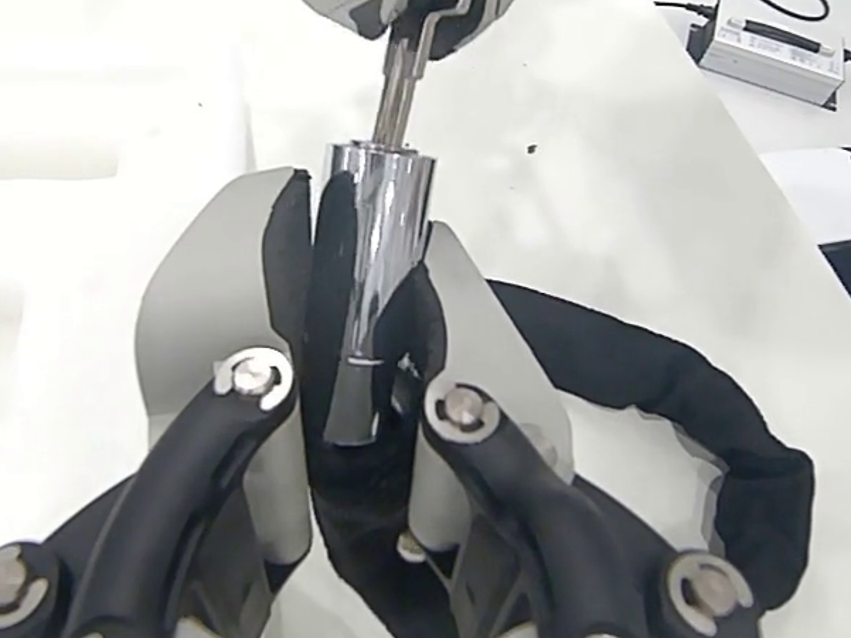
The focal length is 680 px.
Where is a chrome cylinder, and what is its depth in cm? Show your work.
Location: (390, 180)
Endpoints: (348, 445), (383, 146)
Size in the image = √((383 - 348)² + (445 - 146)²) = 301 px
Actual size ≈ 4.8 cm
Depth = focal length · actual size / size in the image = 680 · 4.8 / 301 = 10.8 cm
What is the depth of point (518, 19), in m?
0.41
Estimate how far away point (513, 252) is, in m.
0.30
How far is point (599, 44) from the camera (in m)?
0.40
